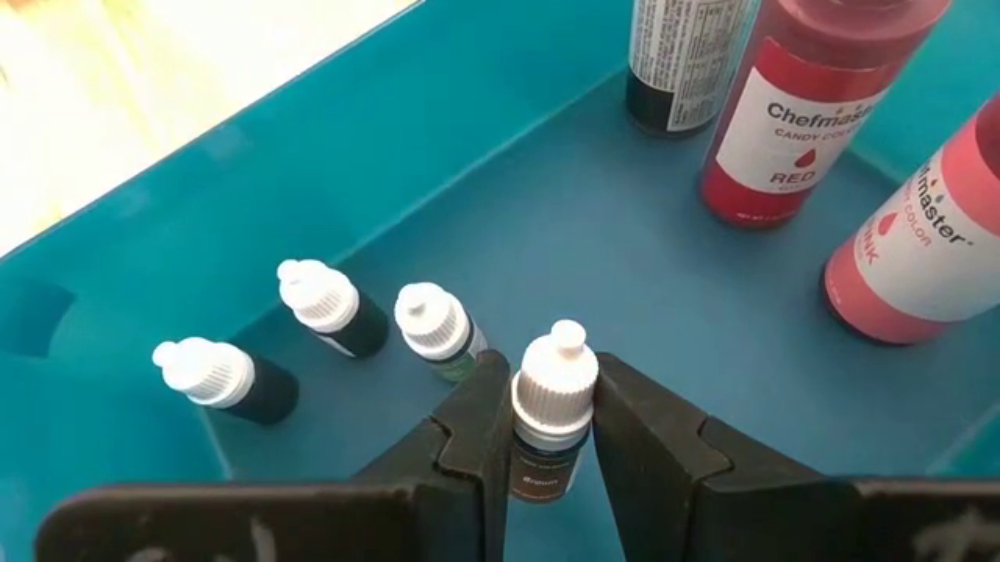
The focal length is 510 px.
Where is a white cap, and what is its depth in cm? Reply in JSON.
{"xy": [207, 367], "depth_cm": 13.2}
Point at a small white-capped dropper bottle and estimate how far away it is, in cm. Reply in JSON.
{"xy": [553, 381], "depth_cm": 9.1}
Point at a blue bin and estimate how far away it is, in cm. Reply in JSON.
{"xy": [446, 163], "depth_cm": 18.6}
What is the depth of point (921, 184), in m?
0.113
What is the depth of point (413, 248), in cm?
18.6
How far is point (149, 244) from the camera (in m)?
0.140
